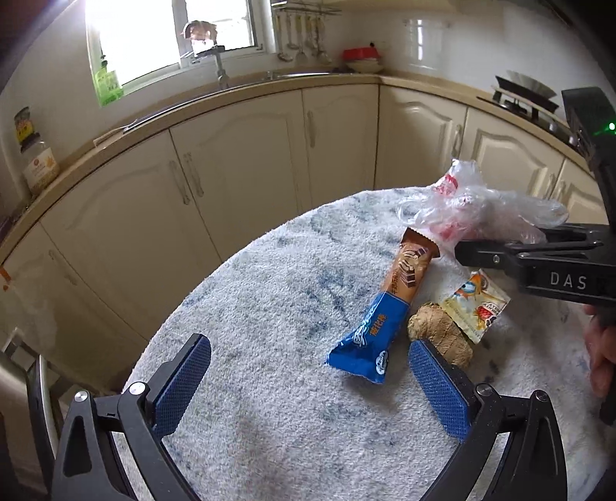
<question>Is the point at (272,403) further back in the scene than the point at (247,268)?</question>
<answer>no</answer>
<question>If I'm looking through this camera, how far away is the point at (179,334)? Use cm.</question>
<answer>14.7</answer>
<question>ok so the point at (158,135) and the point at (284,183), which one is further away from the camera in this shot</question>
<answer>point at (284,183)</answer>
